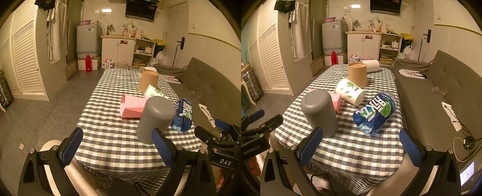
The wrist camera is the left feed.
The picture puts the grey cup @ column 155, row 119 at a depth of 15.7 centimetres.
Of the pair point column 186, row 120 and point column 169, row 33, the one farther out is point column 169, row 33.
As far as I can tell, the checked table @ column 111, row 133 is 22.5 centimetres from the camera.
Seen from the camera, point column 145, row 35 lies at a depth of 183.7 centimetres.
